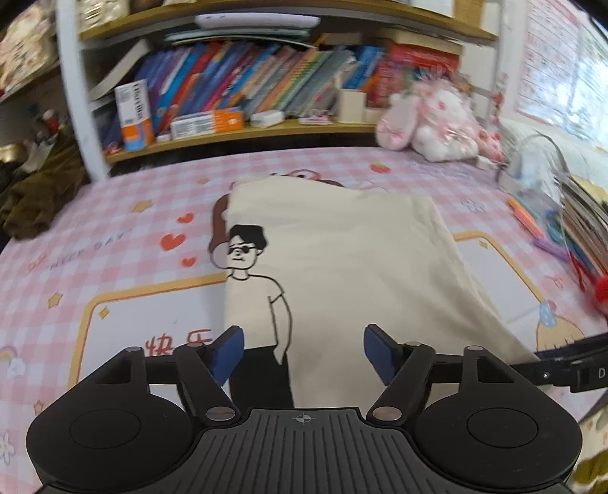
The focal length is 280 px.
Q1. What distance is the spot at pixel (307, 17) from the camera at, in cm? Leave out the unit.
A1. 35.5

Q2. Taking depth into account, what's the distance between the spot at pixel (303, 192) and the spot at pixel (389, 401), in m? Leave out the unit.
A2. 0.293

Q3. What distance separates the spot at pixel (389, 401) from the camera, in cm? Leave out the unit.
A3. 6.5

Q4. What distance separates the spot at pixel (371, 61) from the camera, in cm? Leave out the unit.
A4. 50.3

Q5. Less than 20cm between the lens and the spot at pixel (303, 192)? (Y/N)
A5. N.

